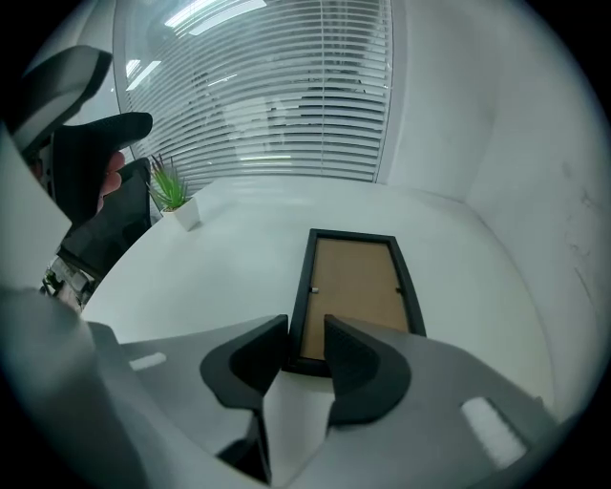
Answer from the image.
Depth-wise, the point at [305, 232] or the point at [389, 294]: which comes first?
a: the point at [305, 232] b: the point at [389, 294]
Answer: b
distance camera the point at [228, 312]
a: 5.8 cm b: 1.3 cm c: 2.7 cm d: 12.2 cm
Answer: d
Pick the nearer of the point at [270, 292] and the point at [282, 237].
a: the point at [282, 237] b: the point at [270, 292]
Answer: b
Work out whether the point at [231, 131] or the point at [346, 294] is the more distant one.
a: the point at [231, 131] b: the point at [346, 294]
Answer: a
